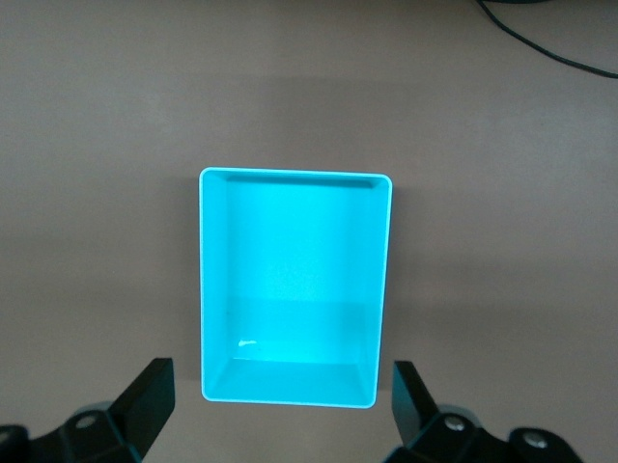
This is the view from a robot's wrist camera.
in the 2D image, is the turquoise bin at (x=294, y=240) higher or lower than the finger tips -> In the 2D image, the turquoise bin at (x=294, y=240) appears higher than the finger tips.
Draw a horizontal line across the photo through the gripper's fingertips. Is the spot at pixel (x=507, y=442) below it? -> Yes.
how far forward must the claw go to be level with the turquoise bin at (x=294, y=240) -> Something like 398 mm.
